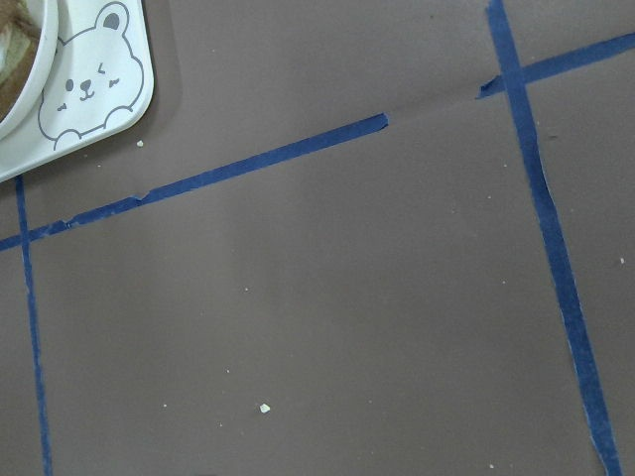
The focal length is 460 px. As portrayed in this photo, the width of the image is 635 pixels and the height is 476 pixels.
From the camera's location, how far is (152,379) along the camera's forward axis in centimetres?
33.5

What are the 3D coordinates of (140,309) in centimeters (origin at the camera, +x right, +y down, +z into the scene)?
(-13.3, 5.5, 34.3)

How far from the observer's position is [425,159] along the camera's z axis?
27.0cm

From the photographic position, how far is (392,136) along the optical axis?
10.95 inches

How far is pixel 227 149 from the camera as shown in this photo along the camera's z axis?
0.322 meters

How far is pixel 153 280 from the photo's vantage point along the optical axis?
0.340 metres

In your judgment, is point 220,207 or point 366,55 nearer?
point 366,55

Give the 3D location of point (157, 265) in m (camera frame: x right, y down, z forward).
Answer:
(-0.119, 0.021, 0.340)

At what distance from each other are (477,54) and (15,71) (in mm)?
366

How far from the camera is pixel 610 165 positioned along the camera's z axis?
234 mm

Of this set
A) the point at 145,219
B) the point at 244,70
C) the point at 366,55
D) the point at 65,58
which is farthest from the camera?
the point at 65,58

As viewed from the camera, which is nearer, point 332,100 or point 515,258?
point 515,258

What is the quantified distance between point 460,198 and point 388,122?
64mm

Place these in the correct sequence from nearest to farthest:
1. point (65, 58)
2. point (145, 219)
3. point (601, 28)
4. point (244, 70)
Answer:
point (601, 28) < point (244, 70) < point (145, 219) < point (65, 58)

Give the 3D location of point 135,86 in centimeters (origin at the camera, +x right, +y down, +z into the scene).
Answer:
(-14.0, -11.5, 35.1)

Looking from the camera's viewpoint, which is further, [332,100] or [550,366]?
[332,100]

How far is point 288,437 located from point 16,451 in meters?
0.258

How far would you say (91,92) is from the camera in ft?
1.207

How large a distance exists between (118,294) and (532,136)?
1.000 ft

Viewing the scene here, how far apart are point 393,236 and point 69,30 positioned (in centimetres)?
32.4

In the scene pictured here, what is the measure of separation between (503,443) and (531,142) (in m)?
0.163

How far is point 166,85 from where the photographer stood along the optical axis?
1.132ft

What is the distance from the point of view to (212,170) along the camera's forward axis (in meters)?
0.325
